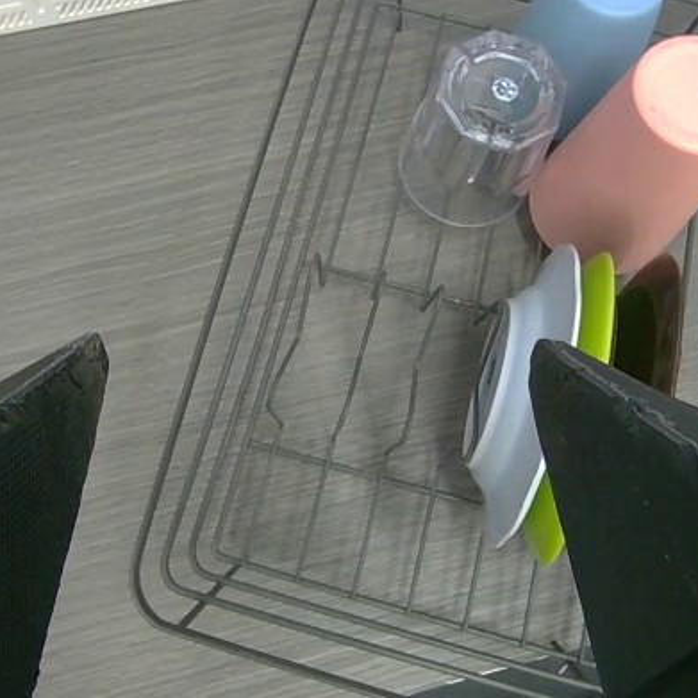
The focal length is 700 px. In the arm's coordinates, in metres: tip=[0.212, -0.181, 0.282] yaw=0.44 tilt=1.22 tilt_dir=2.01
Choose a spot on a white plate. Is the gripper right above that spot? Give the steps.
White plate: pixel (504, 457)
Spot straight below the gripper: (320, 460)
Offset right in the image ≈ 0.078 m
Offset up in the image ≈ -0.007 m
Image right, in the arm's axes = (cos(yaw), sin(yaw)) = (cos(0.44), sin(0.44)) = (0.905, 0.426)
Image up, in the arm's axes = (-sin(yaw), cos(yaw)) = (-0.426, 0.905)
Move = offset right × image right + offset up × image up = 0.078 × (0.905, 0.426) + (-0.007) × (-0.426, 0.905) = (0.074, 0.027) m
Goal = tip + move = (0.212, -0.181) + (0.074, 0.027) = (0.286, -0.154) m
Length of the move = √(0.074² + 0.027²) = 0.079 m
Lined up (within 0.02 m)? 0.079 ≥ 0.02, so no
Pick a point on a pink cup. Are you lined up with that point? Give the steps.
Pink cup: pixel (654, 149)
Spot straight below the gripper: (320, 460)
Offset right in the image ≈ 0.144 m
Offset up in the image ≈ 0.120 m
Image right, in the arm's axes = (cos(yaw), sin(yaw)) = (cos(0.44), sin(0.44)) = (0.905, 0.426)
Image up, in the arm's axes = (-sin(yaw), cos(yaw)) = (-0.426, 0.905)
Move = offset right × image right + offset up × image up = 0.144 × (0.905, 0.426) + 0.120 × (-0.426, 0.905) = (0.079, 0.170) m
Goal = tip + move = (0.212, -0.181) + (0.079, 0.170) = (0.291, -0.011) m
Length of the move = √(0.079² + 0.170²) = 0.187 m
Lined up (within 0.02 m)? 0.187 ≥ 0.02, so no
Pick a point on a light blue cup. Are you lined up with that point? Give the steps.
Light blue cup: pixel (595, 11)
Spot straight below the gripper: (320, 460)
Offset right in the image ≈ 0.134 m
Offset up in the image ≈ 0.204 m
Image right, in the arm's axes = (cos(yaw), sin(yaw)) = (cos(0.44), sin(0.44)) = (0.905, 0.426)
Image up, in the arm's axes = (-sin(yaw), cos(yaw)) = (-0.426, 0.905)
Move = offset right × image right + offset up × image up = 0.134 × (0.905, 0.426) + 0.204 × (-0.426, 0.905) = (0.034, 0.242) m
Goal = tip + move = (0.212, -0.181) + (0.034, 0.242) = (0.246, 0.061) m
Length of the move = √(0.034² + 0.242²) = 0.244 m
Lined up (within 0.02 m)? 0.244 ≥ 0.02, so no
